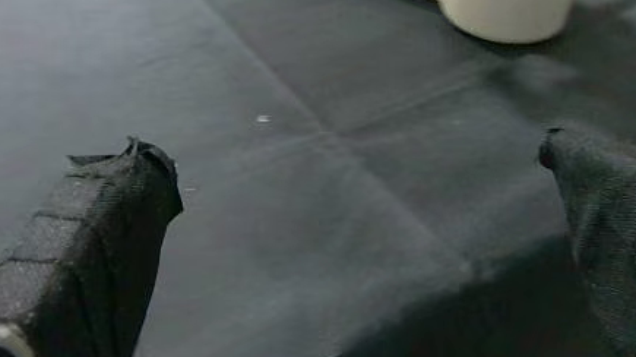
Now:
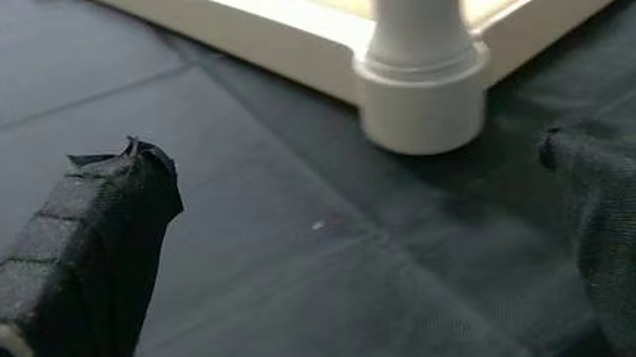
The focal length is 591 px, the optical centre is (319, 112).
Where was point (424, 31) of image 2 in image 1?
moved
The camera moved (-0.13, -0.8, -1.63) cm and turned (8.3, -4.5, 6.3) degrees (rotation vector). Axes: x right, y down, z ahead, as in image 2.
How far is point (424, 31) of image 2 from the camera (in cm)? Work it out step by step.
Match in image 1: it moved, so can't triangulate
Estimated depth ≈ 20.9 cm
